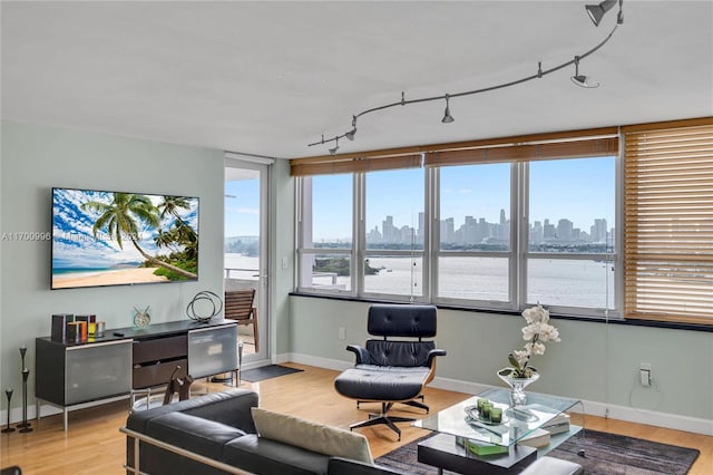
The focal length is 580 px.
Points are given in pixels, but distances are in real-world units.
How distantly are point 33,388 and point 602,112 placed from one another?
4.98 metres

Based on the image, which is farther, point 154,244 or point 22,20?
point 154,244

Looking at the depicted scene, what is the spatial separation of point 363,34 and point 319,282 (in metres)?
4.59

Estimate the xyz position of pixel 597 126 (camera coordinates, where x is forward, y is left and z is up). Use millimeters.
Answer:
(4945, -2042, 938)

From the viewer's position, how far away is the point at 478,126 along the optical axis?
16.3ft

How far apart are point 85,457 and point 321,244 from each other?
366 centimetres

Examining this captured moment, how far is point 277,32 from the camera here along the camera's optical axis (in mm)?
2738

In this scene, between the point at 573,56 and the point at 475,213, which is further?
the point at 475,213

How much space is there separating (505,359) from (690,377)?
4.91 feet

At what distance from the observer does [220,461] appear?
228cm

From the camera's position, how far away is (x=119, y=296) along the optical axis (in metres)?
5.37

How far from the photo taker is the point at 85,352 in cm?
461

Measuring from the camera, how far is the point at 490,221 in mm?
5734

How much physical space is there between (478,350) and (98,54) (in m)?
4.10

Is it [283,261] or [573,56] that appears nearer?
[573,56]

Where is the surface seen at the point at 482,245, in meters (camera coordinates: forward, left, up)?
(5.78, -1.25, -0.08)

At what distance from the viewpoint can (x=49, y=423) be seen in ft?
15.4

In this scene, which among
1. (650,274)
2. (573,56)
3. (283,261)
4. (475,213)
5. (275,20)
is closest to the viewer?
(275,20)

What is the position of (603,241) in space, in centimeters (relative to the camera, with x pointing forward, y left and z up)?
(509, -215, -3)

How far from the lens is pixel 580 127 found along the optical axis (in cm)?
501

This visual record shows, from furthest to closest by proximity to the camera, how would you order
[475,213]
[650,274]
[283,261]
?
[283,261] → [475,213] → [650,274]

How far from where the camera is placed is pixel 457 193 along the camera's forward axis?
5.95 metres

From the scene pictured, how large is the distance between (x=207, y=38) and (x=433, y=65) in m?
1.21
